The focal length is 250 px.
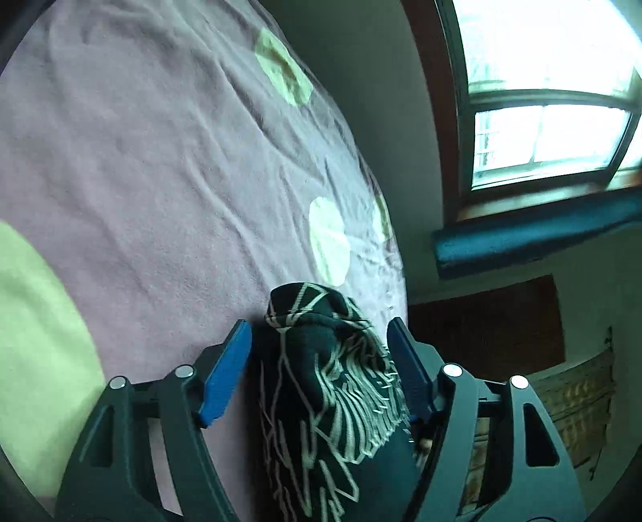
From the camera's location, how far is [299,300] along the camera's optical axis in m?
0.134

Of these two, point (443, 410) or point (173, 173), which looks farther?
point (173, 173)

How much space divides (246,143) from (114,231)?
108 mm

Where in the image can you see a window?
(542,100)

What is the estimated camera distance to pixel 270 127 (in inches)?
6.83

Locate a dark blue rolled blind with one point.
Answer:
[534, 241]

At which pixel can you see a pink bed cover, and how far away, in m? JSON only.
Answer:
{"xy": [161, 161], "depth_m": 0.088}

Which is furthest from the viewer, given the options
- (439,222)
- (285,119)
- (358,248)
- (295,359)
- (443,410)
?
(439,222)

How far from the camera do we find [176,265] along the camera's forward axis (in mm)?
92

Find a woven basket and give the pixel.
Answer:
[570,402]

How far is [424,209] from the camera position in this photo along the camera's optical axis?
916 millimetres

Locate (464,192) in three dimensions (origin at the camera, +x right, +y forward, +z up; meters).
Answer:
(0.642, 0.950, 0.303)

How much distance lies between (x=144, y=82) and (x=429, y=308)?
2436mm

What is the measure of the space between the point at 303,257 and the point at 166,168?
0.417 ft

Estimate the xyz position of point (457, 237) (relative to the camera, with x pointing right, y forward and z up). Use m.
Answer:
(0.636, 1.030, 0.103)

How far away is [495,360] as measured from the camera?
1719 mm

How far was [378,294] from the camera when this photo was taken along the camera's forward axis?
1.406 ft

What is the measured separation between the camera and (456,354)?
6.262 feet

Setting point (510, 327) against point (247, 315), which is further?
point (510, 327)

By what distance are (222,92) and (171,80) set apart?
0.139 ft

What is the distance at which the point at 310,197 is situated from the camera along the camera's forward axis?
0.749ft
